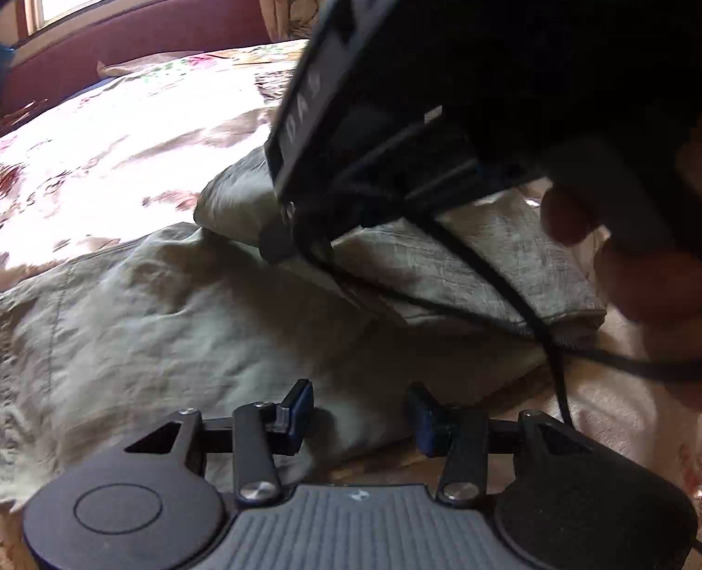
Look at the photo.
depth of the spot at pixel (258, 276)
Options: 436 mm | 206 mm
206 mm
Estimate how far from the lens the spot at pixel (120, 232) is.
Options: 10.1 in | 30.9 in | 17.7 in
10.1 in
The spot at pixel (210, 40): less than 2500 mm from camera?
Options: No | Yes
Yes
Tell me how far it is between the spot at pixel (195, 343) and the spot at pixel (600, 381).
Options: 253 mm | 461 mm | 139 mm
253 mm
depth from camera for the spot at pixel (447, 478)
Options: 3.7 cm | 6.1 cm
6.1 cm
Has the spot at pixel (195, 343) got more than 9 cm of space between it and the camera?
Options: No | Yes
Yes
